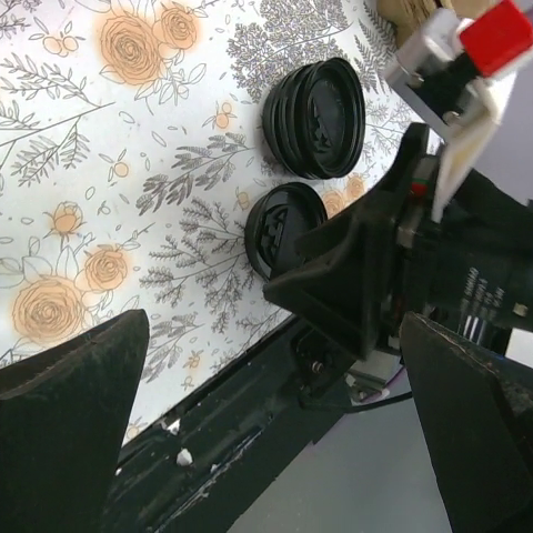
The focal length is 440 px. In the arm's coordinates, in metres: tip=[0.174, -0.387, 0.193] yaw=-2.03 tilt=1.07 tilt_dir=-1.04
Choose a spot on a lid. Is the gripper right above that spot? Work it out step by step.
Lid: at (291, 210)
Spot straight below the gripper: (84, 288)
Gap right in the image ~ 0.167 m
Gap up in the image ~ 0.057 m
Image right, in the arm's axes = (cos(yaw), sin(yaw)) = (cos(-2.03), sin(-2.03)) = (-0.443, -0.896)
Image up, in the arm's axes = (-sin(yaw), cos(yaw)) = (0.896, -0.443)
Move = gap right * image right + gap up * image up = 0.167 * (-0.443, -0.896) + 0.057 * (0.896, -0.443) = (-0.023, -0.175) m
Goal = tip + move = (0.174, -0.387) + (-0.023, -0.175) = (0.151, -0.562) m
Length of the move = sqrt((-0.023)**2 + (-0.175)**2) = 0.177 m
Lined up (within 0.02 m)? 0.177 >= 0.02, so no
